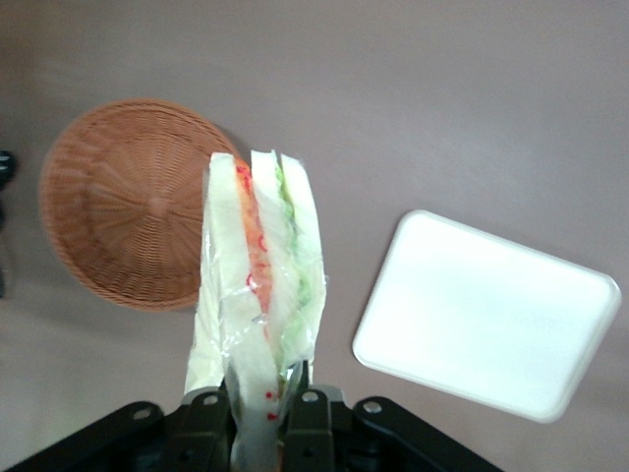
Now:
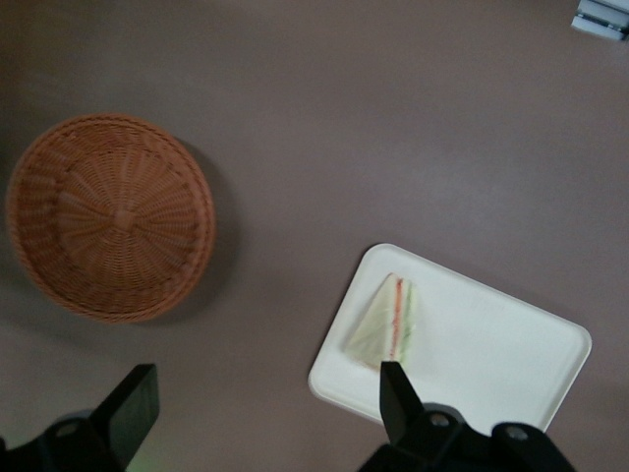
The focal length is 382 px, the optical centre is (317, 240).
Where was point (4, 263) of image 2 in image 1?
[38, 260]
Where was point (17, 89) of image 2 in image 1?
[34, 81]
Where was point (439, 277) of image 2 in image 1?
[473, 240]
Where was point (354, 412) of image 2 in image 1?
[397, 377]
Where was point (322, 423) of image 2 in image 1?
[367, 390]
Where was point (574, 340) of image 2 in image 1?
[603, 290]
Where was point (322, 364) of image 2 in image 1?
[364, 333]
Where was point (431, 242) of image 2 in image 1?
[464, 206]
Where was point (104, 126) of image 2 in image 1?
[133, 112]
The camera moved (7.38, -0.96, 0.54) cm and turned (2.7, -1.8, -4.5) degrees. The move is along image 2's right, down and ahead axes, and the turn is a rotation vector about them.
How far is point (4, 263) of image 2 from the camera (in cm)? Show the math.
Same point in image 1: (38, 260)
Lens distortion: small
Corrected for the turn = (38, 260) rotated by (-2.7, 1.8, 4.5) degrees = (54, 256)
Parallax in x = 54 - 4 = 50 px
Pixels from centre = 54 - 317 = -263 px
Depth = (focal length · move right - pixels from centre · move ahead) / parallax = (382 · 7.38 - (-263) · 0.54) / 50 = (2819.16 - (-142.02)) / 50 = 2961.18 / 50 = 59.2 cm
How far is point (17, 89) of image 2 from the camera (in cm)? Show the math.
Same point in image 1: (34, 81)
Lens distortion: small
Corrected for the turn = (34, 81) rotated by (-2.7, 1.8, 4.5) degrees = (69, 85)
Parallax in x = 69 - 17 = 52 px
Pixels from centre = 69 - 317 = -248 px
Depth = (focal length · move right - pixels from centre · move ahead) / parallax = (382 · 7.38 - (-248) · 0.54) / 52 = (2819.16 - (-133.92)) / 52 = 2953.08 / 52 = 56.8 cm
